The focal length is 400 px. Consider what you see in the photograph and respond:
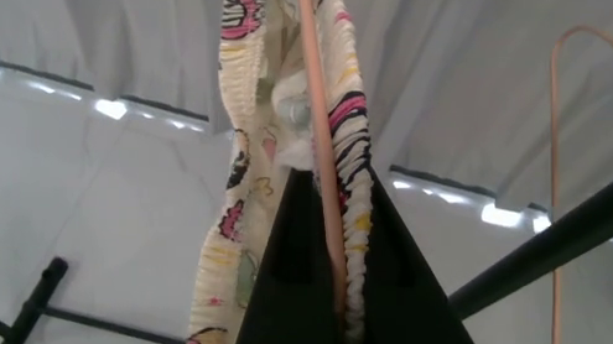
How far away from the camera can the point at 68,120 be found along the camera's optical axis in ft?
4.284

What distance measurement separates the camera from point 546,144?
1.211 metres

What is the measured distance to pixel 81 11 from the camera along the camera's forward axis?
1.132 m

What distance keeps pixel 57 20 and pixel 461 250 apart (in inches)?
57.06

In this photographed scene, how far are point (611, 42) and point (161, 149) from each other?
4.100 feet

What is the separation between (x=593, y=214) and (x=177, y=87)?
1.325 metres

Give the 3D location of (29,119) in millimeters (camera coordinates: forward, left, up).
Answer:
(1282, 911, 173)

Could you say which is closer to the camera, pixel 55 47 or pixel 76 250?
pixel 76 250

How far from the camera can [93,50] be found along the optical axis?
1.225 meters

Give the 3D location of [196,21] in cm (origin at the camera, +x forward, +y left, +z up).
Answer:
(112.7, 31.3, 42.7)

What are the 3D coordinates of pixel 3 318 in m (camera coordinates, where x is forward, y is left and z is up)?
(0.952, 0.744, -0.360)

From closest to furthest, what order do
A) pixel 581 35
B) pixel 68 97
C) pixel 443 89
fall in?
pixel 581 35
pixel 443 89
pixel 68 97

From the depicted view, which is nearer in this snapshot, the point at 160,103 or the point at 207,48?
the point at 207,48

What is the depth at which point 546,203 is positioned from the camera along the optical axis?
1400mm

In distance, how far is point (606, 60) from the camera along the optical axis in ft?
3.221

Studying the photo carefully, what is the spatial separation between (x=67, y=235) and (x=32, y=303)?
20.2cm

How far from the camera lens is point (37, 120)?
1.288m

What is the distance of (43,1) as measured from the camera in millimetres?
1132

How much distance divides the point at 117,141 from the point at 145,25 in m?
0.388

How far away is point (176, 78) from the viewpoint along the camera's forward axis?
1.300m

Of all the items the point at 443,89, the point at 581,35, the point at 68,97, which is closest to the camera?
the point at 581,35

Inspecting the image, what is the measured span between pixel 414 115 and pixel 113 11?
91.3 cm

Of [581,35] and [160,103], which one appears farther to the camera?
[160,103]
